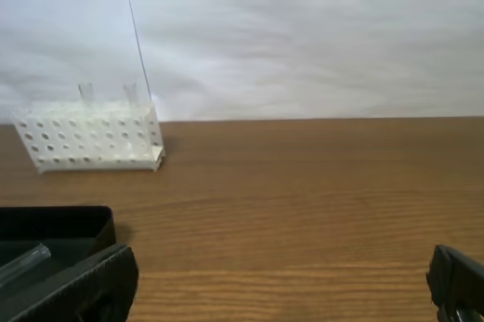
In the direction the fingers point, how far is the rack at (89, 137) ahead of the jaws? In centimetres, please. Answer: Estimated 32.6 cm.
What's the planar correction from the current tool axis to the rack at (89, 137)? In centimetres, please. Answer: Go 28.3 cm to the left and 9.2 cm down.
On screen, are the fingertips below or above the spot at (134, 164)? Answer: The fingertips appear below the spot at (134, 164) in the photo.
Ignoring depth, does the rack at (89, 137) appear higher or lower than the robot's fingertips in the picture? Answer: The rack at (89, 137) is higher in the picture.
